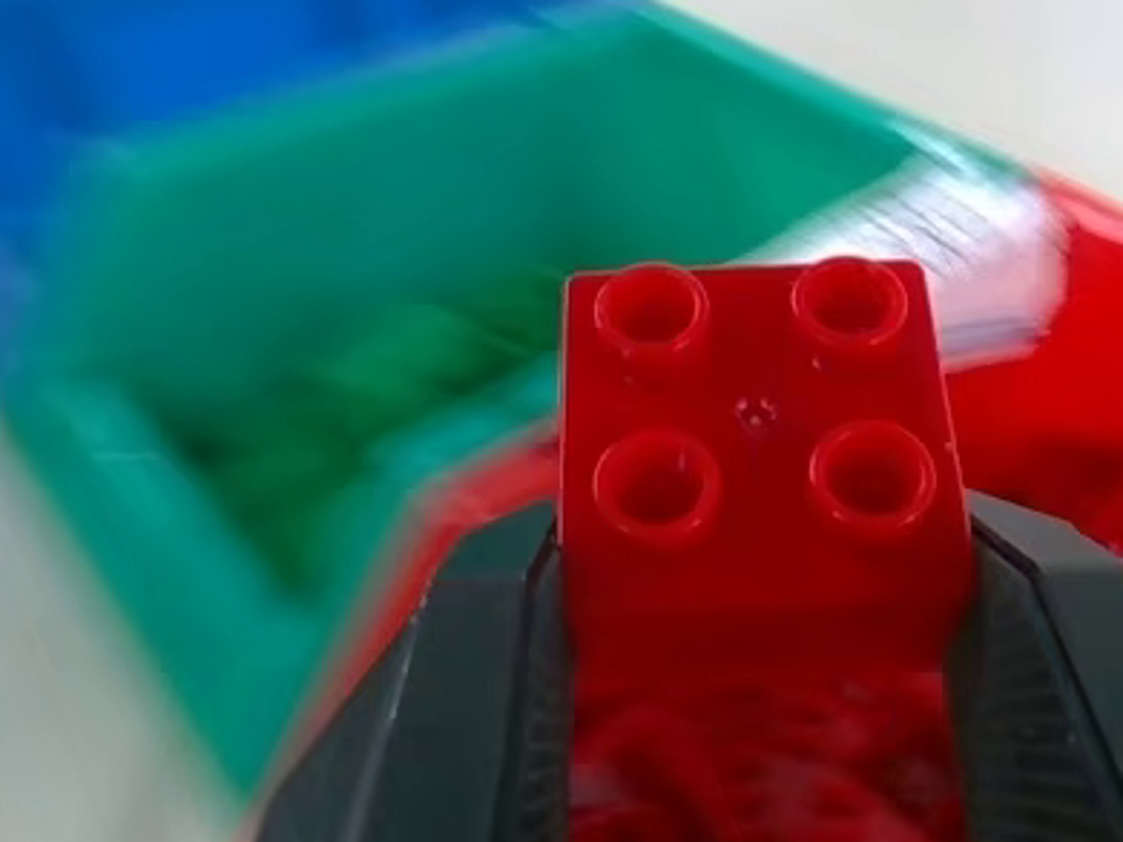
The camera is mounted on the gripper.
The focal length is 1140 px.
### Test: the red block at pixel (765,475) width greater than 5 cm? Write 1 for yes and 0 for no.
0

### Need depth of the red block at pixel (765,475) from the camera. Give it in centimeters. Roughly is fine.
approximately 9 cm

